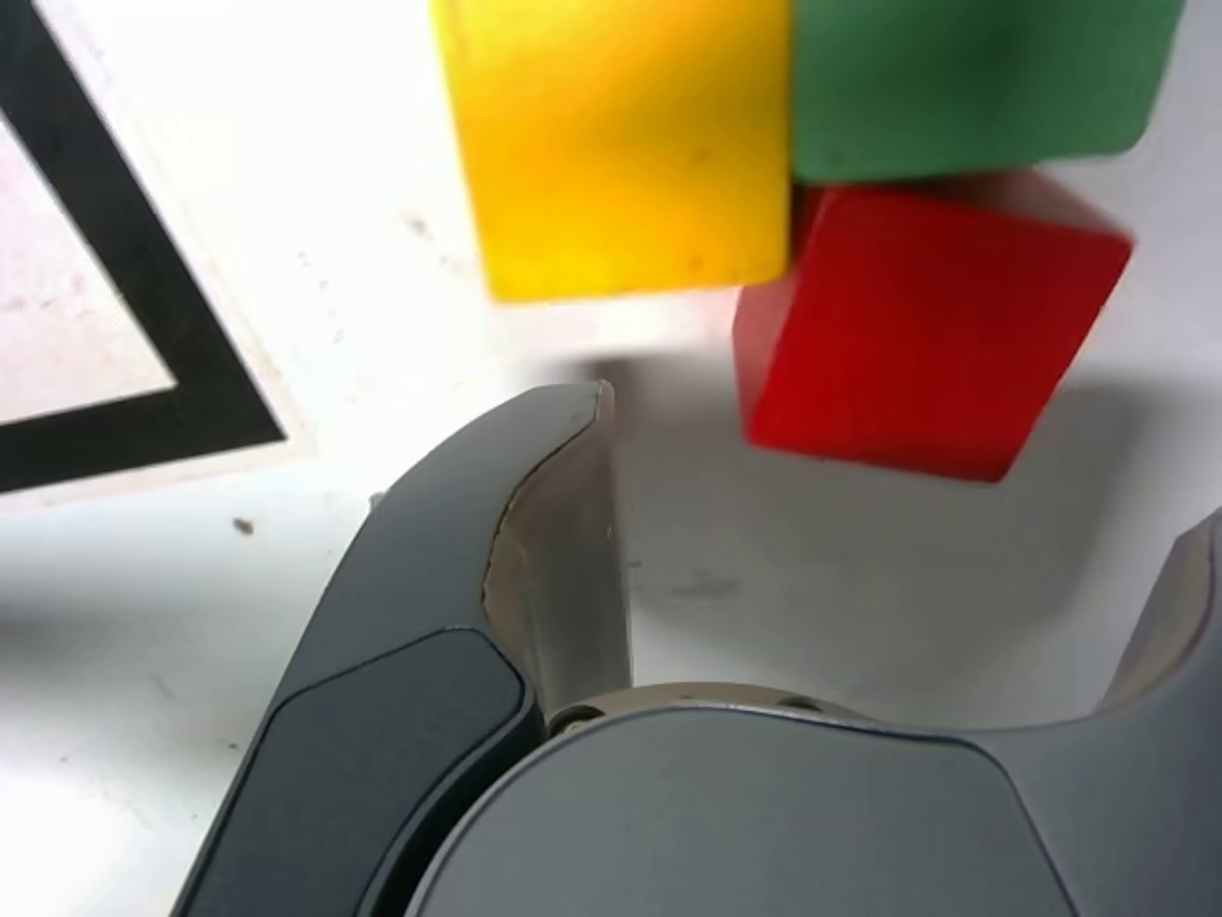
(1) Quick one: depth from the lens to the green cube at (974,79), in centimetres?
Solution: 8.1 cm
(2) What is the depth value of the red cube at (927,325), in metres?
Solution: 0.097 m
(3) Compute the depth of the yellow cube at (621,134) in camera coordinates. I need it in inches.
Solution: 3.5 in
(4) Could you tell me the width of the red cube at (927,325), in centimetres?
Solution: 3.8 cm
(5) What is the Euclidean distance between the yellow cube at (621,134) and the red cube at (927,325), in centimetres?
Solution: 4.6 cm
